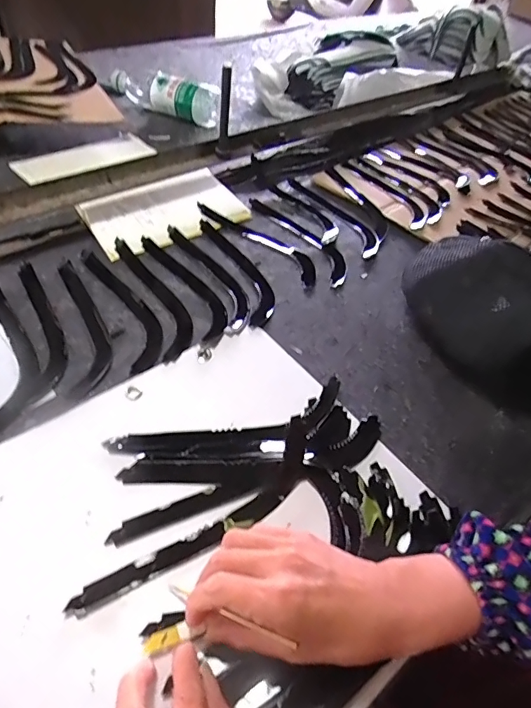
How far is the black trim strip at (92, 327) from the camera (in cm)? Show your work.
Endpoints: (69, 261), (78, 400)
Real span ≈ 14.9 cm
Apparent span = sqrt((78 - 69)^2 + (400 - 261)^2) = 139 px
Focal length ≈ 470 px
Depth = focal length * real span / apparent span = 470 * 14.9 / 139 = 50.4 cm
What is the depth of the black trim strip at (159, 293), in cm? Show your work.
Endpoints: (122, 239), (173, 361)
Real span ≈ 15.1 cm
Apparent span = sqrt((173 - 122)^2 + (361 - 239)^2) = 132 px
Depth = focal length * real span / apparent span = 470 * 15.1 / 132 = 53.8 cm
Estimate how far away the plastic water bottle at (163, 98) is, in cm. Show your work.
Endpoints: (109, 79), (219, 109)
Real span ≈ 22.3 cm
Apparent span = sqrt((219 - 109)^2 + (109 - 79)^2) = 114 px
Depth = focal length * real span / apparent span = 470 * 22.3 / 114 = 91.9 cm
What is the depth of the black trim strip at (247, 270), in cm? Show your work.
Endpoints: (207, 221), (261, 327)
Real span ≈ 14.8 cm
Apparent span = sqrt((261 - 207)^2 + (327 - 221)^2) = 119 px
Depth = focal length * real span / apparent span = 470 * 14.8 / 119 = 58.5 cm
